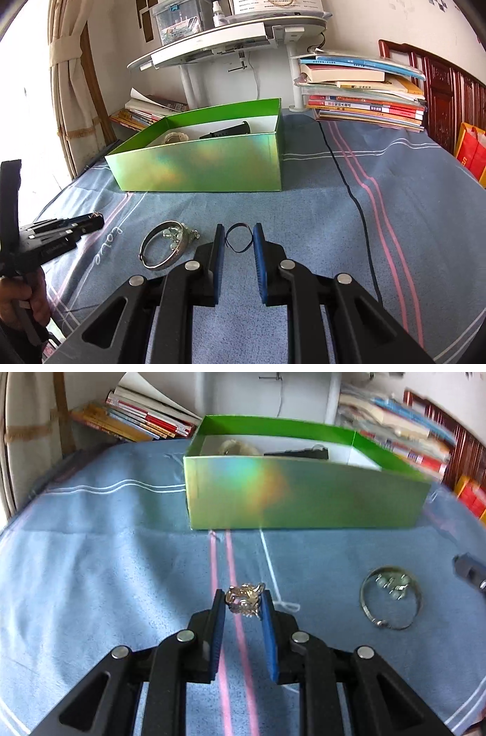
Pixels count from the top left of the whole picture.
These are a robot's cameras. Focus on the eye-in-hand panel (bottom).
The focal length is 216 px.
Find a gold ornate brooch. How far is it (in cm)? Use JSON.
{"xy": [245, 603], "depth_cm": 11.7}
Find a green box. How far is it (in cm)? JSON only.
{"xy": [297, 494], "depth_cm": 18.0}
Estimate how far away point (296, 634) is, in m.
0.076
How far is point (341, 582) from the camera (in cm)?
16.2
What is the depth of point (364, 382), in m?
0.396
